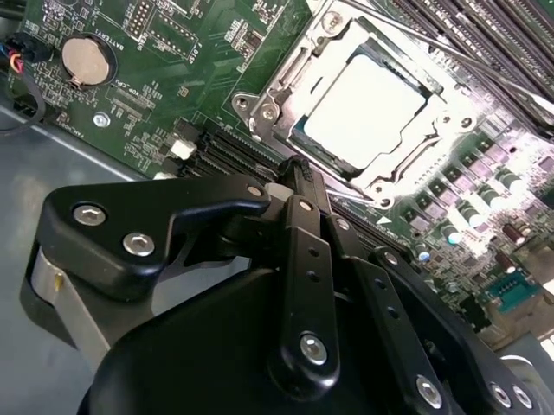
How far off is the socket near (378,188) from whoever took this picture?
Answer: 0.183m.
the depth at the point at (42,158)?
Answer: 0.159m.
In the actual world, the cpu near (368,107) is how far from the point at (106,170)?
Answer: 0.133m.
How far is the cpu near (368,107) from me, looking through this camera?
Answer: 0.157m.
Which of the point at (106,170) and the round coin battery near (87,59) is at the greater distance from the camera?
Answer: The point at (106,170).
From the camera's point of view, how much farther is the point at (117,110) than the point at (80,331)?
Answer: 0.096m.
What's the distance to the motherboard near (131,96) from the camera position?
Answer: 0.163m.
